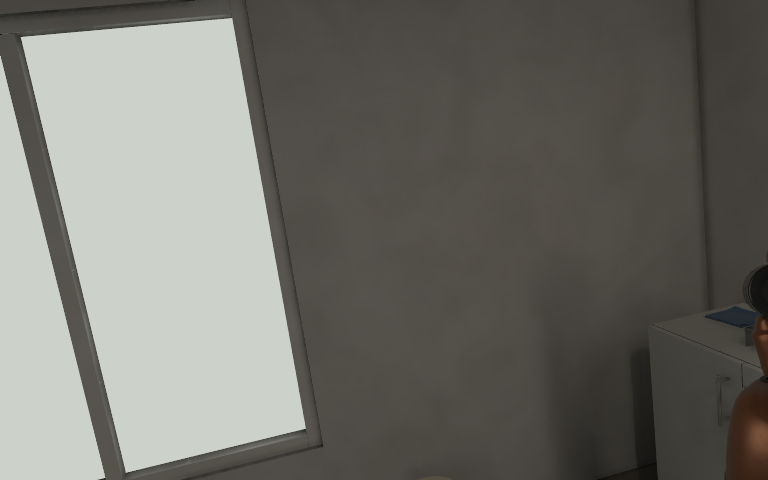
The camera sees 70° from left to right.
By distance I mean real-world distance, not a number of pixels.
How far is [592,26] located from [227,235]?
59.36 inches

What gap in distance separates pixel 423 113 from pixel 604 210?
809 millimetres

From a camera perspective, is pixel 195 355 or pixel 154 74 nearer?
pixel 154 74

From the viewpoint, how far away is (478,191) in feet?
6.450

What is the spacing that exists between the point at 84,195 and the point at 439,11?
131.7cm

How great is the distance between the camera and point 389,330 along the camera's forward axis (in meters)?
1.958

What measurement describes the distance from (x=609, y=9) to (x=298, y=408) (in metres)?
1.853

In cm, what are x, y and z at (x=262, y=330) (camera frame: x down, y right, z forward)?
(32.2, -43.2, 193.5)

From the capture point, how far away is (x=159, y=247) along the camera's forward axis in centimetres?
182.1

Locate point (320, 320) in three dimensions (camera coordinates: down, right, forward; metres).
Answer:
(0.280, -0.221, 1.896)

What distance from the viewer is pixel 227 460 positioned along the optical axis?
190.6 centimetres

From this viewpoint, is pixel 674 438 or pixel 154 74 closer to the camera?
pixel 154 74

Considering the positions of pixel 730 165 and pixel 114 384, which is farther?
pixel 730 165

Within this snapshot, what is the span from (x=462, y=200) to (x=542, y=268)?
41.9cm

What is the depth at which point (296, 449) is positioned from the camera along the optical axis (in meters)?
1.957

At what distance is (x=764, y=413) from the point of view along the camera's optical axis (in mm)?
919

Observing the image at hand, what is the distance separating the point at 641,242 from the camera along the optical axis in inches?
84.57

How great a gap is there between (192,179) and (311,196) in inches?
15.71

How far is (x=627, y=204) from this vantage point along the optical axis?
2.112 m

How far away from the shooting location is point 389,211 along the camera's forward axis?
1.901 m

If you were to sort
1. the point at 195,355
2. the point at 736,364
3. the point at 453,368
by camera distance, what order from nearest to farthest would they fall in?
1. the point at 736,364
2. the point at 195,355
3. the point at 453,368

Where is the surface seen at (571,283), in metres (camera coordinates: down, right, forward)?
(0.168, 0.723, 2.101)

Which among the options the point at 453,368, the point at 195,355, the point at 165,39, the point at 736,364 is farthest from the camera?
the point at 453,368
